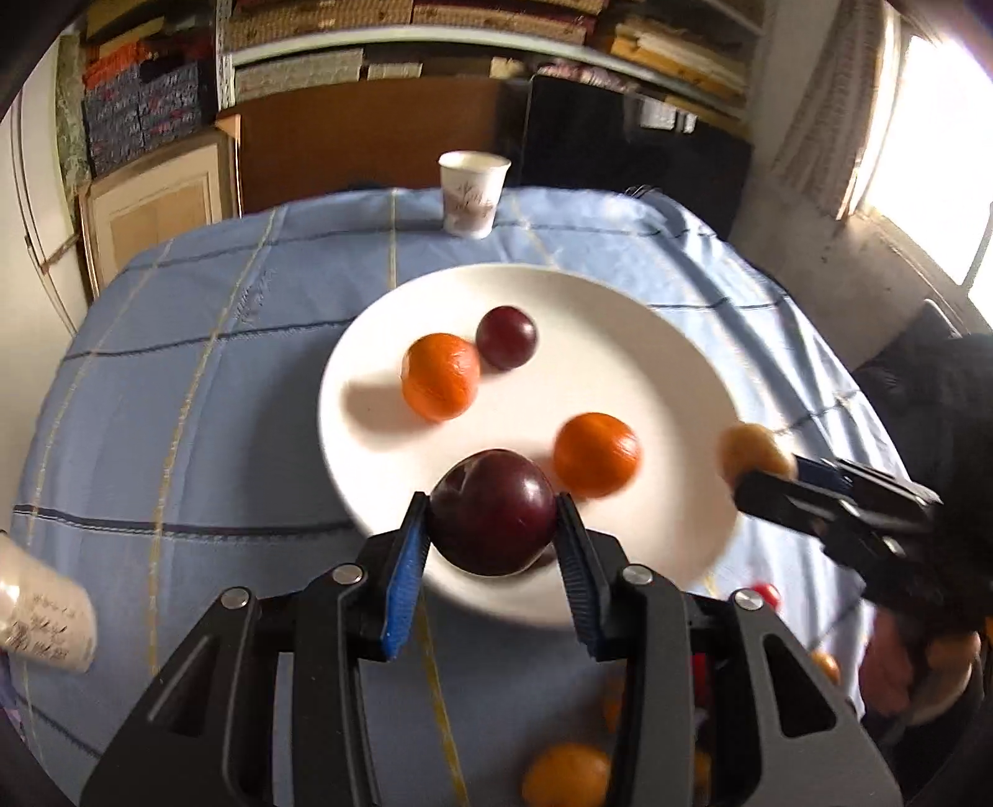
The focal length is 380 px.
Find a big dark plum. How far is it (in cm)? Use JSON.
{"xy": [494, 513], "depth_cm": 9.9}
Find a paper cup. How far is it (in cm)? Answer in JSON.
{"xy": [473, 194], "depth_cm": 33.8}
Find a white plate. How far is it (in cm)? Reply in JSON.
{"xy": [621, 311], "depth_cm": 28.2}
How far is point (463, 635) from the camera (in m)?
0.15
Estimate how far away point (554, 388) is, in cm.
25.0
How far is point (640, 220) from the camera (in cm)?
48.9
